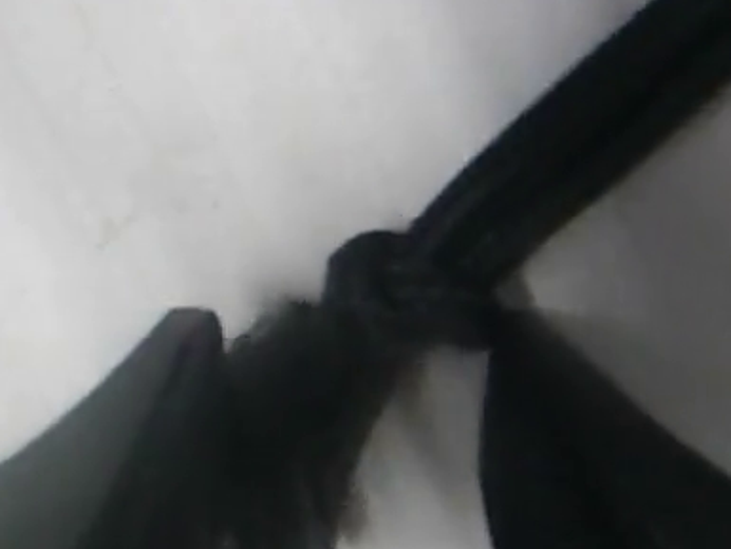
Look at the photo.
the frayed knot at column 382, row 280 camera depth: 125 mm.
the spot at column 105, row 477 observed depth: 78 mm.
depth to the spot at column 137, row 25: 140 mm.
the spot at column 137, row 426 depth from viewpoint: 87 mm.
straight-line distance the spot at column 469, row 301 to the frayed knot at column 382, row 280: 12 mm.
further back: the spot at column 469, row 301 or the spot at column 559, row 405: The spot at column 469, row 301.
